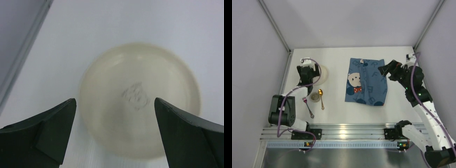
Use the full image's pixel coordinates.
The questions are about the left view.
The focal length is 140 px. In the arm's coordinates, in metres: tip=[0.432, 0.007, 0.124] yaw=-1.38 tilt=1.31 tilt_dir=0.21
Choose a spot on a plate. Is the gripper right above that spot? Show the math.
Plate: pixel (140, 70)
Where the gripper would land: (118, 120)
Gap right in the image ≈ 0.046 m
Gap up in the image ≈ 0.102 m
Image right, in the arm's axes = (cos(yaw), sin(yaw)) = (cos(-1.38), sin(-1.38)) = (0.190, -0.982)
Image up, in the arm's axes = (-sin(yaw), cos(yaw)) = (0.982, 0.190)
Move = gap right × image right + gap up × image up = 0.046 × (0.190, -0.982) + 0.102 × (0.982, 0.190) = (0.109, -0.026) m
New position = tip + move = (0.432, 0.007) + (0.109, -0.026) = (0.541, -0.019) m
Distance to move = √(0.109² + (-0.026)²) = 0.112 m
Lined up (within 0.02 m)? 0.112 ≥ 0.02, so no
